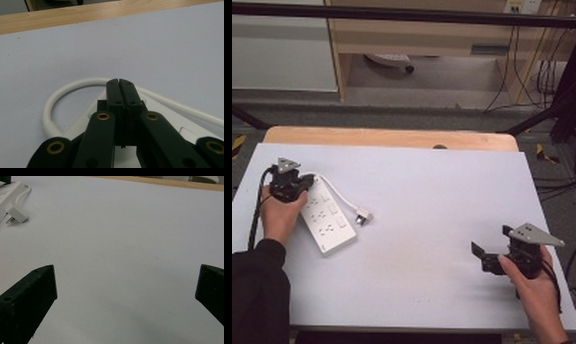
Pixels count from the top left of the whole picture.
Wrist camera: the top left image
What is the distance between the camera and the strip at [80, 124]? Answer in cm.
about 8.7 centimetres
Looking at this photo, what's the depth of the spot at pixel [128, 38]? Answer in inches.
about 8.2 inches
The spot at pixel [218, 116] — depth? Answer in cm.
about 14.5 centimetres
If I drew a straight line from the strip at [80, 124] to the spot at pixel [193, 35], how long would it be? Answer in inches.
about 8.4 inches
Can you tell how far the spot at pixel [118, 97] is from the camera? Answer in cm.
about 8.4 centimetres
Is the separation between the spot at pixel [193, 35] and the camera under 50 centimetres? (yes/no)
yes
